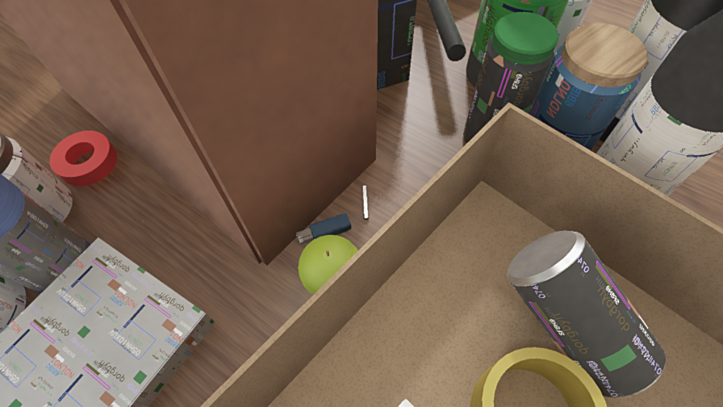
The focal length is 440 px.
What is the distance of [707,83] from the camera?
0.31m

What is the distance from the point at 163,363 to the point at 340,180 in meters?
0.23

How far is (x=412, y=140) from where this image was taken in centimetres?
52.4

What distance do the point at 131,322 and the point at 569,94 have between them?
44.9 centimetres

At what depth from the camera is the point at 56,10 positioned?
280 mm

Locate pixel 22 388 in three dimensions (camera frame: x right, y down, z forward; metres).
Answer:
(-0.278, 0.152, 0.366)

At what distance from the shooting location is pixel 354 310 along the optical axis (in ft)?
1.34

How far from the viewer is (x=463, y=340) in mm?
404

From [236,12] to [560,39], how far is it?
17.89 inches

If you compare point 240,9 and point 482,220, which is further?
point 482,220

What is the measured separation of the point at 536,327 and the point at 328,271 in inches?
7.82

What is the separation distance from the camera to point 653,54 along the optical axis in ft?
1.36

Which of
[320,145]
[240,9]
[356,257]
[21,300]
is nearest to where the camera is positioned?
[240,9]

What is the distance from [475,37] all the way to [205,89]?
375 millimetres

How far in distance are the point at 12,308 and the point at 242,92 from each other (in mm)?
325

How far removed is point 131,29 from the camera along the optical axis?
0.21 m

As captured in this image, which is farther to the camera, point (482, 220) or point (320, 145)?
point (482, 220)

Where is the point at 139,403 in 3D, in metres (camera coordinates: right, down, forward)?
(-0.184, 0.165, 0.368)

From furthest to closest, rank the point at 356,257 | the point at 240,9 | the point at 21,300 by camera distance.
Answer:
the point at 21,300, the point at 356,257, the point at 240,9

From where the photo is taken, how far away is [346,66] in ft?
1.16

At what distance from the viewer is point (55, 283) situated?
411 mm

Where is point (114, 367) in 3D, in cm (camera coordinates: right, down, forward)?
(-20.7, 13.7, 37.3)
